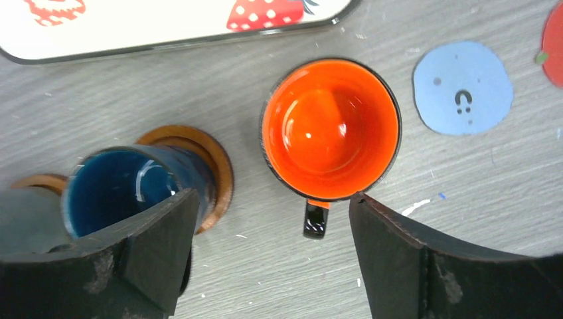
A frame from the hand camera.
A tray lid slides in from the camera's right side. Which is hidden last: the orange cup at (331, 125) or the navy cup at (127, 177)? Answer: The navy cup.
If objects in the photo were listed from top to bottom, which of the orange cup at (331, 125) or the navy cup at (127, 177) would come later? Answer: The navy cup.
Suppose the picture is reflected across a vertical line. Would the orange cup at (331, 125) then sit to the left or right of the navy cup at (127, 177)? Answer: Left.
